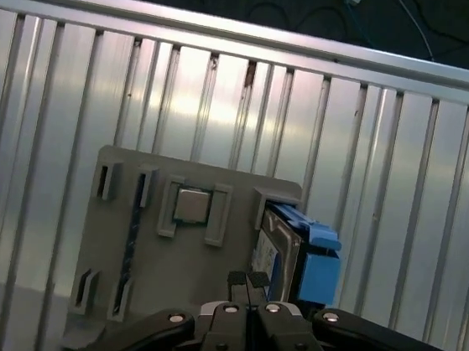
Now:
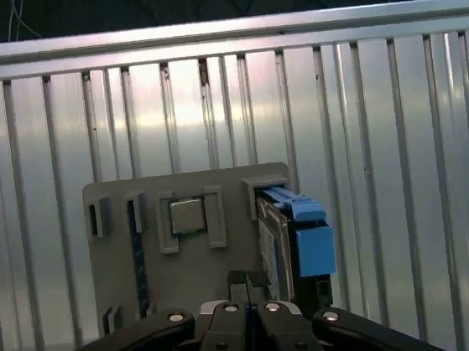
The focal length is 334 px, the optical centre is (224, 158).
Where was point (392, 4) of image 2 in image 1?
[446, 67]
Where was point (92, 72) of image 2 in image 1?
[145, 40]
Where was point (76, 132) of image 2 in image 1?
[111, 92]
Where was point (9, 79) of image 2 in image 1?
[64, 21]
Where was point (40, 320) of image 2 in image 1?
[18, 260]
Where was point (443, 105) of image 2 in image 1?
[466, 181]
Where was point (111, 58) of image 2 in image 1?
[167, 33]
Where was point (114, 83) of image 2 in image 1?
[162, 57]
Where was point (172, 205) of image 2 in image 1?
[181, 191]
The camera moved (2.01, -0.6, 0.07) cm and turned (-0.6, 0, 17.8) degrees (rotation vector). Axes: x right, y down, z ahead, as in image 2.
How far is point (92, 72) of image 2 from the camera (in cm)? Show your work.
Same point in image 1: (145, 40)
Lens distortion: small
Corrected for the turn = (145, 40) rotated by (0.6, 0, -17.8) degrees = (112, 66)
Disparity in x = 112 - 92 = 20 px
Pixels from centre = 112 - 224 = -112 px
Depth = (focal length × move right - pixels from centre × move ahead) / disparity = (334 × 2.01 - (-112) × 0.07) / 20 = (671.34 - (-7.84)) / 20 = 679.18 / 20 = 34.0 cm
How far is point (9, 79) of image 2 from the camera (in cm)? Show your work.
Same point in image 1: (64, 21)
Lens distortion: small
Corrected for the turn = (64, 21) rotated by (0.6, 0, -17.8) degrees = (29, 73)
Disparity in x = 29 - 9 = 20 px
Pixels from centre = 29 - 224 = -195 px
Depth = (focal length × move right - pixels from centre × move ahead) / disparity = (334 × 2.01 - (-195) × 0.07) / 20 = (671.34 - (-13.65)) / 20 = 684.99 / 20 = 34.2 cm
